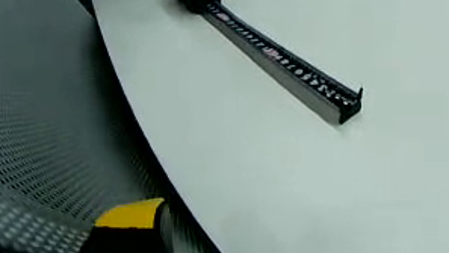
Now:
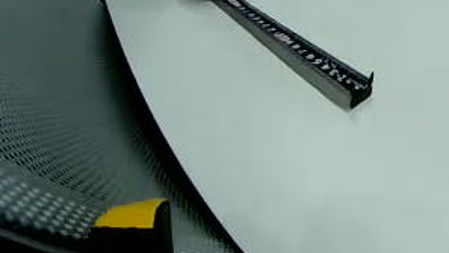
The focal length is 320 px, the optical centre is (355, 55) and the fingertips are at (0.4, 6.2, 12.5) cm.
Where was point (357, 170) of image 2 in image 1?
[347, 185]
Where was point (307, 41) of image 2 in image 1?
[295, 56]
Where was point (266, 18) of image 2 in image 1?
[255, 33]
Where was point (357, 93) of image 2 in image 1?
[346, 109]
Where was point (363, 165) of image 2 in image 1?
[353, 180]
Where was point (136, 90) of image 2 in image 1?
[126, 106]
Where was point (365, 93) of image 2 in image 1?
[354, 108]
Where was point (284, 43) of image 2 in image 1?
[273, 58]
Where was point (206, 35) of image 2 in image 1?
[195, 49]
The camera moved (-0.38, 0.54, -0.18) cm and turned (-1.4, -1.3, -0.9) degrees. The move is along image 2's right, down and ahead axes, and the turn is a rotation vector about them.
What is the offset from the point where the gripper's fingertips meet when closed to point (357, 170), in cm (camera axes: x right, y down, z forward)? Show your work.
In image 1: (347, 185)
Lens distortion: small
Corrected for the turn = (347, 185) rotated by (1.4, 1.3, 0.9) degrees = (352, 176)
Disparity in y = 176 − 170 = 6 px, too small to triangulate
Depth by eye ≈ 20.8 cm
Right of the camera ≈ 0.2 cm
Down from the camera ≈ 7.8 cm
From the fingertips = (right, down, depth) − fingertips = (0.2, 7.8, 20.8) − (0.4, 6.2, 12.5) = (-0.2, 1.6, 8.3) cm
Between the fingers? no
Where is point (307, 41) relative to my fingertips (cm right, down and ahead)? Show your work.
In image 1: (295, 56)
Lens distortion: small
Corrected for the turn = (295, 56) rotated by (1.4, 1.3, 0.9) degrees = (303, 47)
Disparity in y = 47 − 41 = 6 px, too small to triangulate
Depth by eye ≈ 29.6 cm
Right of the camera = (x − centre x) × depth / focal length = (307 − 355) × 29.6 / 320 = -4.4 cm
Down from the camera = (y − centre y) × depth / focal length = (41 − 55) × 29.6 / 320 = -1.3 cm
From the fingertips = (right, down, depth) − fingertips = (-4.4, -1.3, 29.6) − (0.4, 6.2, 12.5) = (-4.8, -7.5, 17.1) cm
Between the fingers? no
